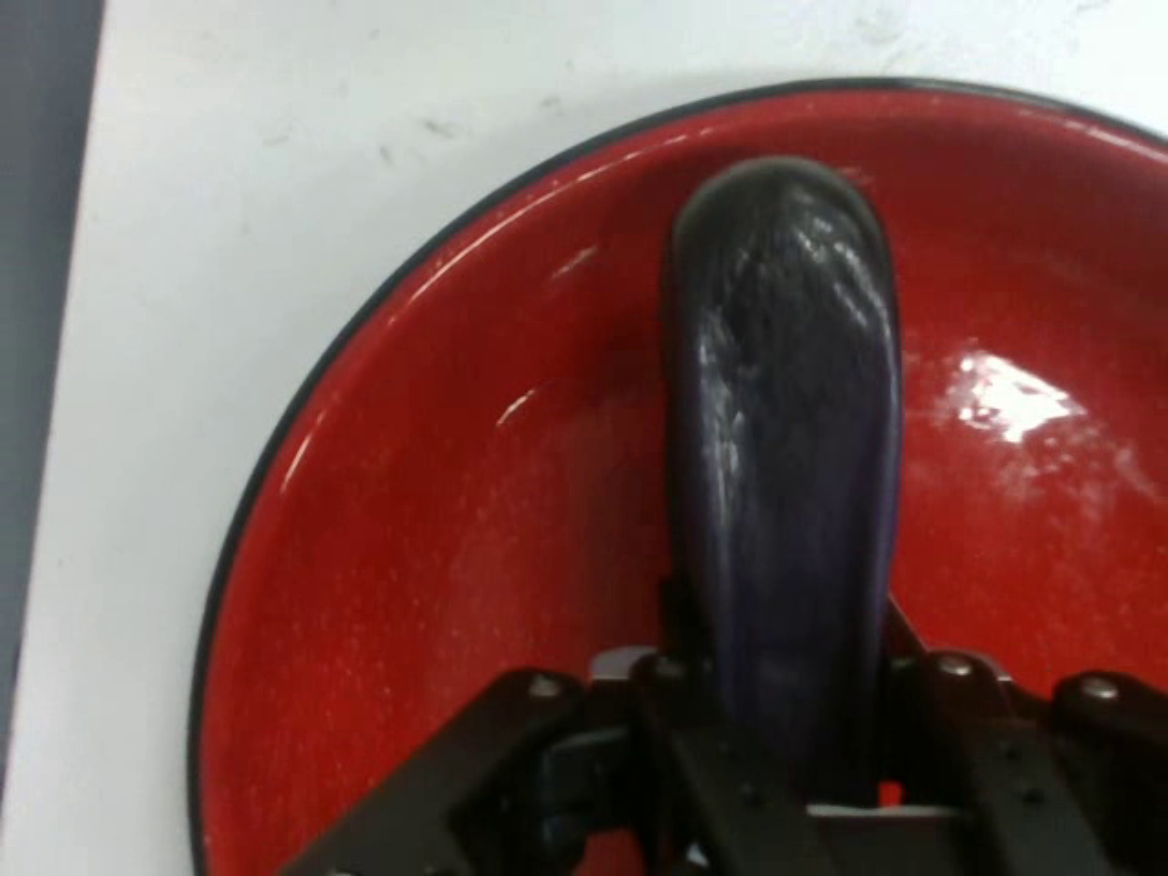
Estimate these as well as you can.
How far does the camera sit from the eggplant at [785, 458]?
About 15.6 centimeters.
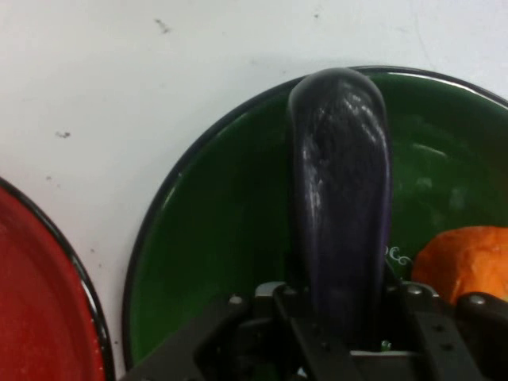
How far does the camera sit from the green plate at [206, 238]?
About 23.8 centimeters.
